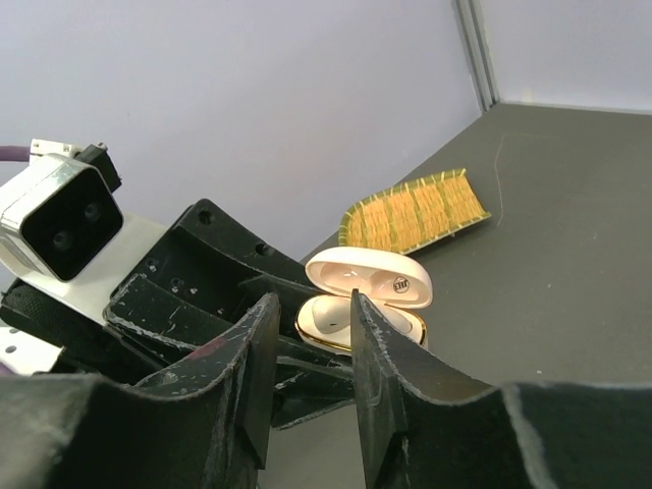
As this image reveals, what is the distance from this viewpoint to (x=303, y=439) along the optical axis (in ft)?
1.427

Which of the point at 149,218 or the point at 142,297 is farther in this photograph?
the point at 149,218

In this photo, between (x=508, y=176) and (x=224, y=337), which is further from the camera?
(x=508, y=176)

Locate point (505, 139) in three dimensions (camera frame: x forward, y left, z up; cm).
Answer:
(67.9, -30.8, 18.6)

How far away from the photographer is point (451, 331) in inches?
17.67

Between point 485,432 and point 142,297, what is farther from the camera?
point 142,297

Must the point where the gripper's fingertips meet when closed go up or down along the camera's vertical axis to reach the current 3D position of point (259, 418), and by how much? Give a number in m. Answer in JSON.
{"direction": "down", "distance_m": 0.023}

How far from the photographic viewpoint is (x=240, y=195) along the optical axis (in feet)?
2.140

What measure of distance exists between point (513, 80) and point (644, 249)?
460 millimetres

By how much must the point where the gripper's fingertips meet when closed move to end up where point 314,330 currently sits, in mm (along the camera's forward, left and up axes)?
(9, 1, -13)

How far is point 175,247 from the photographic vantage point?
7.59 inches

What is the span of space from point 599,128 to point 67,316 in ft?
2.288

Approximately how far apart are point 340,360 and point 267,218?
0.551 m

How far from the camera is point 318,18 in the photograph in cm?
61.1

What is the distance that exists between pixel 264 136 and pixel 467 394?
2.029 feet

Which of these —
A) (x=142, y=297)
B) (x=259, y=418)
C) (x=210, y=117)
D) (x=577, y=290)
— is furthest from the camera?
(x=210, y=117)

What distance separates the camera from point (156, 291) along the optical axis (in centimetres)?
17.1

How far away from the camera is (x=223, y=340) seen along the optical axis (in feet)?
0.322

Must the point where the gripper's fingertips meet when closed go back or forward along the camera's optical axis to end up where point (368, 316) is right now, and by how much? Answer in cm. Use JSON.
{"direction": "back", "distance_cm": 3.1}

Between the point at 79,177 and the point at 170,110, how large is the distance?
44.7 cm

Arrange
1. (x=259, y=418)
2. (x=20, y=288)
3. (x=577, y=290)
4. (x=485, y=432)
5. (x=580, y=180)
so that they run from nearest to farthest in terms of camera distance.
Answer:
(x=485, y=432) → (x=259, y=418) → (x=20, y=288) → (x=577, y=290) → (x=580, y=180)

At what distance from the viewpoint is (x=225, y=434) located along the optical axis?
0.213ft

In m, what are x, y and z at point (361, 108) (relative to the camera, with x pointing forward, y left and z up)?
(0.697, -0.062, 0.244)

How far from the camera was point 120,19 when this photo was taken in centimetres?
50.0

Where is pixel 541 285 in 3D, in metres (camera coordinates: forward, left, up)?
(0.440, -0.239, -0.042)

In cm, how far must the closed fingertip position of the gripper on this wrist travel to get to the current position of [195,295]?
7.4

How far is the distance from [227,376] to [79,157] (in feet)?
0.511
